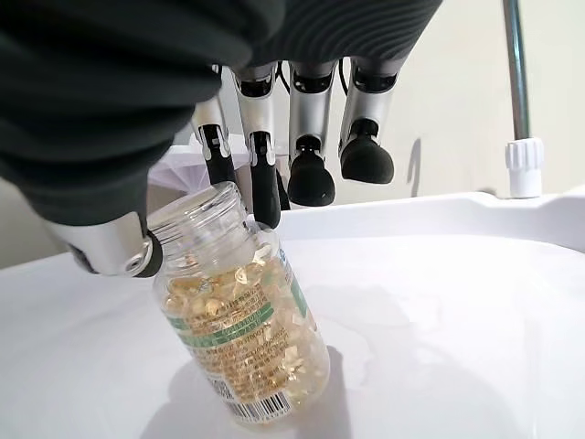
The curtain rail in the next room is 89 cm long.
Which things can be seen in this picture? A robotic hand with black and silver fingers, a clear labelled container with yellowish pieces inside, a white surface and a metal pole with a white fitting are in view.
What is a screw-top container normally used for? It is normally used for storing things and keeping them sealed inside.
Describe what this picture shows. A black and silver robotic hand is at a tilted clear container of yellowish pieces over a white surface.
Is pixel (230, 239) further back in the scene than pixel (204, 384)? No
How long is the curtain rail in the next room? 89 cm
